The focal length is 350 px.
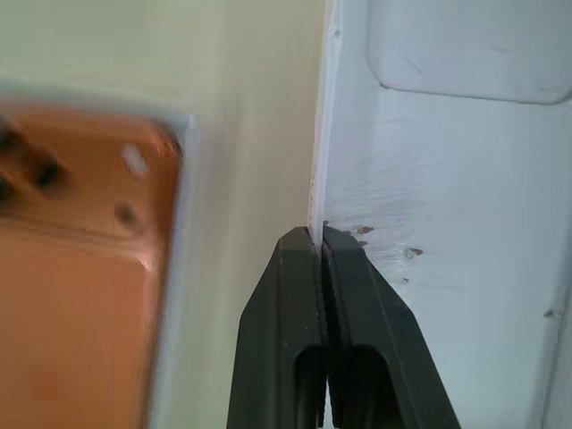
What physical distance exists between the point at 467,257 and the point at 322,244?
5.9 cm

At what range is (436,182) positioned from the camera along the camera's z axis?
11.1 cm

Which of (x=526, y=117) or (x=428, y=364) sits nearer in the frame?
(x=428, y=364)

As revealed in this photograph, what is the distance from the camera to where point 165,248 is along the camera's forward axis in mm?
113

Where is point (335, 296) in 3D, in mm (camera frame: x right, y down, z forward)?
(10, 16, 67)

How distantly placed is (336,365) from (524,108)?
0.103 metres

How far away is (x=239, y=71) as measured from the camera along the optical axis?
11.6 cm

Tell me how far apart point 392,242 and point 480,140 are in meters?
0.043

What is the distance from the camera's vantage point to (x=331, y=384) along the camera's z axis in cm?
6.4

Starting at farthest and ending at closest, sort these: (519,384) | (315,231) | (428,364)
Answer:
(519,384) → (315,231) → (428,364)

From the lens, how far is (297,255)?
77mm

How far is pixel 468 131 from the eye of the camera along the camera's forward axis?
4.38 inches

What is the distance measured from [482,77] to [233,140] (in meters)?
0.082

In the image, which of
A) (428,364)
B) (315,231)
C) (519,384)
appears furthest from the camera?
(519,384)

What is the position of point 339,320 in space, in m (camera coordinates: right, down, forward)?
(0.010, 0.019, 0.063)

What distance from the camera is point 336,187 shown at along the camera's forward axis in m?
0.108

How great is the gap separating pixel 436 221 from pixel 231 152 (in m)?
0.070

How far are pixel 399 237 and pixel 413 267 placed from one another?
0.036ft

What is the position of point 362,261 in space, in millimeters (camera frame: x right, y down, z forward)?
(17, 10, 74)

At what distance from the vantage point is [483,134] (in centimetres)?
11.1

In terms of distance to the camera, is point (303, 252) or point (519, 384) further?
point (519, 384)

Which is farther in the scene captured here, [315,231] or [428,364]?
[315,231]

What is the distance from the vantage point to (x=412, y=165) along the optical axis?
11.0 centimetres
